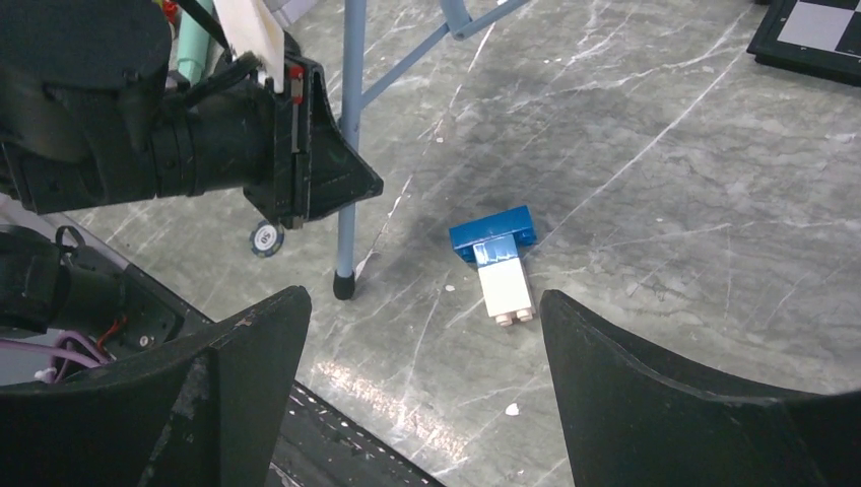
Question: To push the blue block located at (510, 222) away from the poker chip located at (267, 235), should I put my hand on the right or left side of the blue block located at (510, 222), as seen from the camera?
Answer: Left

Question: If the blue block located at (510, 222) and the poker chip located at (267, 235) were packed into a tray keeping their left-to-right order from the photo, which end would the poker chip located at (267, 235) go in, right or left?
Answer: Left

